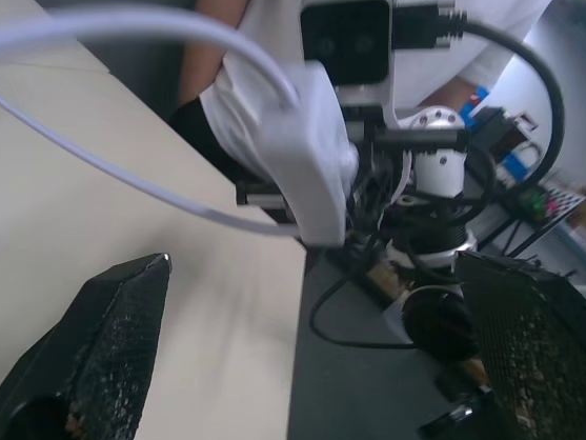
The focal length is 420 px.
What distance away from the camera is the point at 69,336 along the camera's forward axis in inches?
2.40

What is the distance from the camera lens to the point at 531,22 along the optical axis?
2.456ft

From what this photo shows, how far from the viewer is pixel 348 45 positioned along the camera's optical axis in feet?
0.604

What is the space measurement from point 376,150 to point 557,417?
0.476 ft

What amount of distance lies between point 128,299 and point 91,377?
0.017 m

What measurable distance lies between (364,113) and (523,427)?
0.509ft

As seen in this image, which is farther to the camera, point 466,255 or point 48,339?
point 466,255

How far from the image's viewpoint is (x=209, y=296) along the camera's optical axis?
359mm

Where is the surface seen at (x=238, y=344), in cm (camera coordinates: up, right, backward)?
(-10.4, -4.5, -34.0)

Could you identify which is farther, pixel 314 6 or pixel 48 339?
pixel 314 6

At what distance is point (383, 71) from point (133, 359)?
164mm

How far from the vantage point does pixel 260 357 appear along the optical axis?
351mm

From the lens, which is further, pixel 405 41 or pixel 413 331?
pixel 413 331

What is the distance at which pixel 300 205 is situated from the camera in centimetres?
10.3

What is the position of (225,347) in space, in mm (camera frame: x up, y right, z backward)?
(-102, -54, -326)

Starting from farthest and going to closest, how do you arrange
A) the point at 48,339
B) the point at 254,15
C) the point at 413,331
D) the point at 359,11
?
the point at 254,15 > the point at 413,331 > the point at 359,11 > the point at 48,339

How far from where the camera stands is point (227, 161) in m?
0.795

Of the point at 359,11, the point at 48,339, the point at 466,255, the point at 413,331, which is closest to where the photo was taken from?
the point at 48,339

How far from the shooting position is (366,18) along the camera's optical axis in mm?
174

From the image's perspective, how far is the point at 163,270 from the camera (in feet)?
0.311

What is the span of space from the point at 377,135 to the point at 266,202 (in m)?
0.060

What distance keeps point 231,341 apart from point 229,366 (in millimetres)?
28

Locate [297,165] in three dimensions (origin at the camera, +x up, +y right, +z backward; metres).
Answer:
(0.011, 0.001, -0.088)
